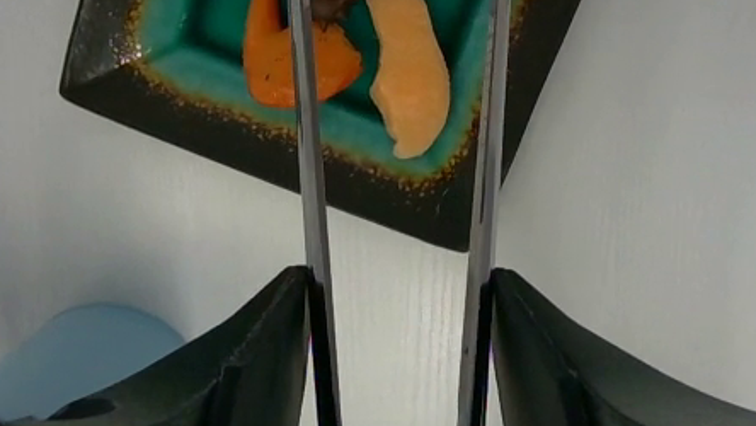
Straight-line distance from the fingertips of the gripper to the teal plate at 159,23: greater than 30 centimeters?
nope
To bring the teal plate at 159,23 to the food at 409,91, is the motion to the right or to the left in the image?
right
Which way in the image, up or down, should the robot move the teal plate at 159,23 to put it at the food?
down
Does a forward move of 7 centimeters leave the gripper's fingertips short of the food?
yep
